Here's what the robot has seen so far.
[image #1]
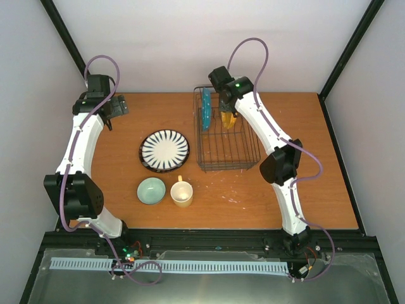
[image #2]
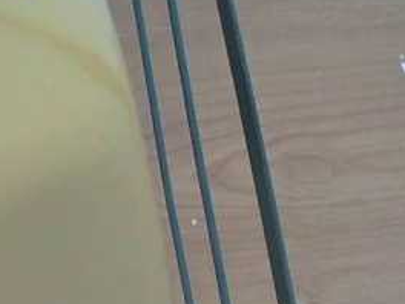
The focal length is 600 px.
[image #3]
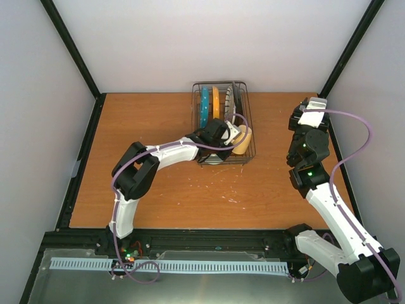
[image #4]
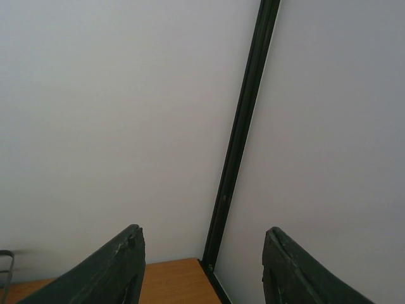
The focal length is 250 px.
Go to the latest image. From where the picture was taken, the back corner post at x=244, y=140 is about 23 inches away.
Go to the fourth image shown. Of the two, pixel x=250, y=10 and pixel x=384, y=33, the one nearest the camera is pixel x=384, y=33.
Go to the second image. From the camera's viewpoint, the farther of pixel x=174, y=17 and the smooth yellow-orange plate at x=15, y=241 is pixel x=174, y=17.
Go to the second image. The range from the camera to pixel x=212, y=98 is 14 inches.
